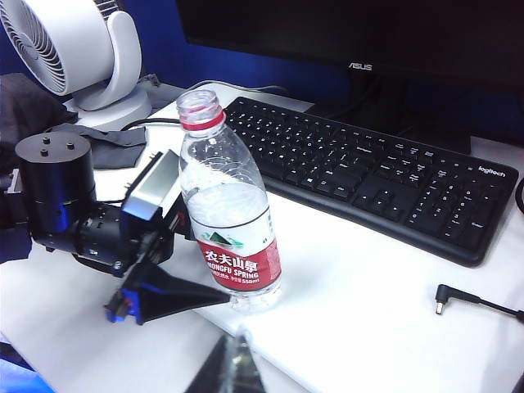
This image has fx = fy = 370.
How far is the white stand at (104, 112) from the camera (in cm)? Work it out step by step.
Actual span ~ 14.2 cm
Edge pixels: (79, 117), (150, 104)
Apparent span = sqrt((150 - 79)**2 + (117 - 104)**2) = 72 px
Depth = focal length * actual span / apparent span = 370 * 14.2 / 72 = 73.0 cm
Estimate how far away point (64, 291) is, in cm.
47.9
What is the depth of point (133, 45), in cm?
69.6
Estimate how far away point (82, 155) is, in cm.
31.3
